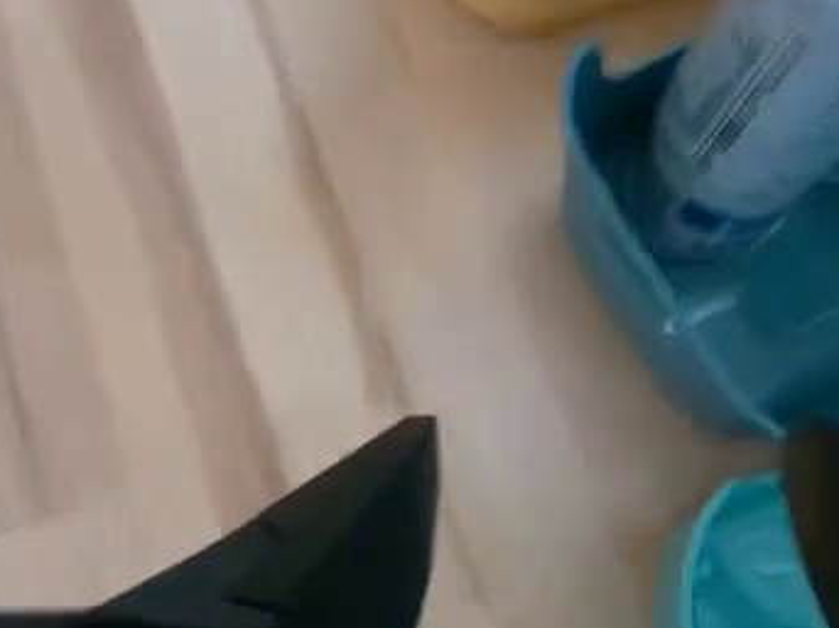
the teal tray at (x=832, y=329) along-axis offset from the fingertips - 19.0 centimetres
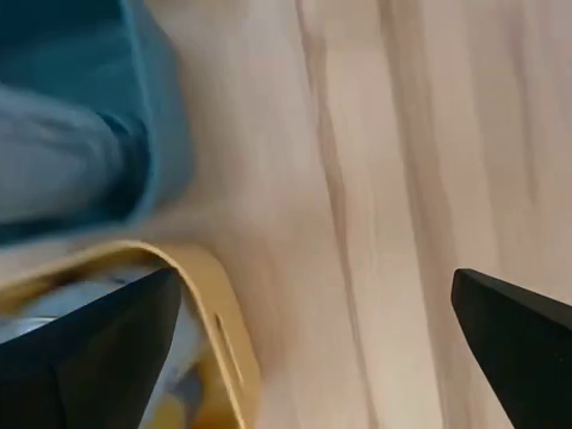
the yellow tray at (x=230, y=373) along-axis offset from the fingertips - 5.1 centimetres
